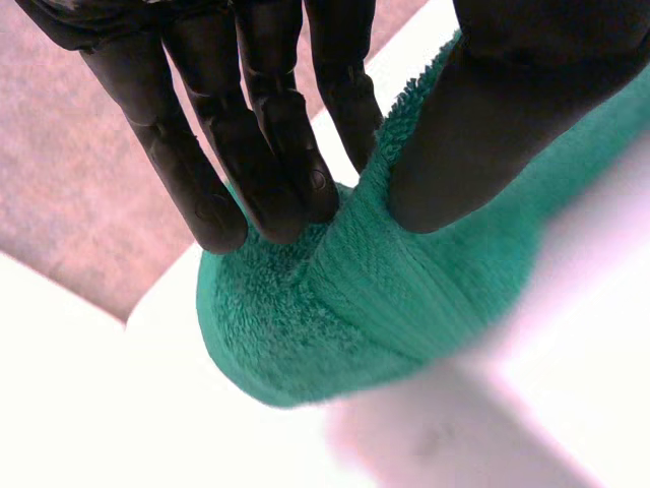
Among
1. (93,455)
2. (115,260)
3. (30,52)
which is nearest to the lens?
(93,455)

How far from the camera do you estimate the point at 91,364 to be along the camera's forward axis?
531 mm

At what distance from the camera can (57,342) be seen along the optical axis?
0.517 m

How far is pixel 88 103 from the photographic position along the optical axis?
582 mm

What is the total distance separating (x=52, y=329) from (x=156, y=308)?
0.146 metres

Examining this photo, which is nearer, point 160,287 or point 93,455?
point 93,455

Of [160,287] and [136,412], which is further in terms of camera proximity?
[160,287]

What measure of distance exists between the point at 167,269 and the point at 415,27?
614 millimetres

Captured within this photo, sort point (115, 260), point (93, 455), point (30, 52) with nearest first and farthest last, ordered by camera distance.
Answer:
point (93, 455) < point (30, 52) < point (115, 260)

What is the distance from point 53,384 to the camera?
0.450 m

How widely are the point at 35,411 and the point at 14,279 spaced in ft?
0.811

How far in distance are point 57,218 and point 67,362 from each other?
242 millimetres

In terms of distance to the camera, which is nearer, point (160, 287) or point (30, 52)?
point (30, 52)

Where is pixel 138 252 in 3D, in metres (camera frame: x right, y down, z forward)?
(-0.322, 0.009, 0.683)

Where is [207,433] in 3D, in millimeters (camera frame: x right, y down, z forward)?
(-115, 182, 386)

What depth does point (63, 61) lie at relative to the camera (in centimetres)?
55.4

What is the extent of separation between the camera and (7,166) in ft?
1.862

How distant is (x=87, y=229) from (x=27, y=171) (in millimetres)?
114

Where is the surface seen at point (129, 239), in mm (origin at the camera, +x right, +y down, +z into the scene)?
(-331, -13, 670)

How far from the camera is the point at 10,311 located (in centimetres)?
49.8

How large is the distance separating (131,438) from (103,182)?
1.267 feet

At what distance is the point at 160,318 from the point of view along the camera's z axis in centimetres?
61.0

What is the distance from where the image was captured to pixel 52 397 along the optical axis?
17.10 inches
